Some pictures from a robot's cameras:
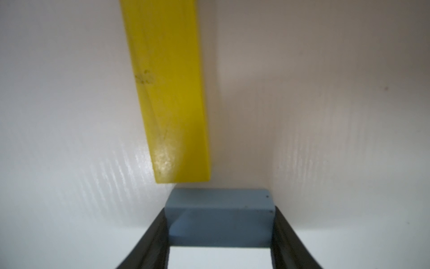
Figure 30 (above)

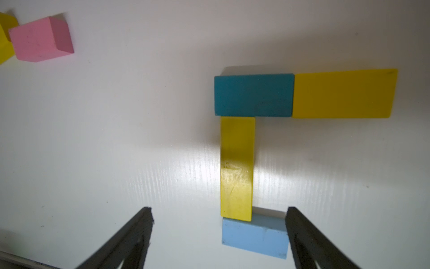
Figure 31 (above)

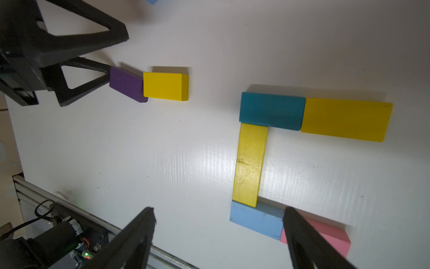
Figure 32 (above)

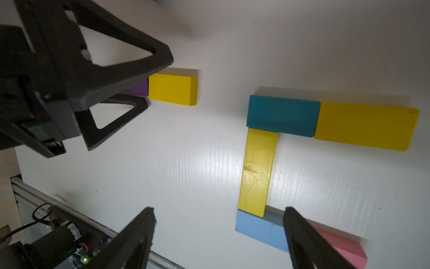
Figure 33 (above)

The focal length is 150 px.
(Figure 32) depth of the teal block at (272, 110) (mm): 148
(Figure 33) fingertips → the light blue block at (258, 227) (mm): 96
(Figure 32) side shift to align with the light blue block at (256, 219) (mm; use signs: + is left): -45
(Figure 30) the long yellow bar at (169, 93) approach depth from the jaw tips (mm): 7
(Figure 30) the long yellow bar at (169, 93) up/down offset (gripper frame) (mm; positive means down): -72
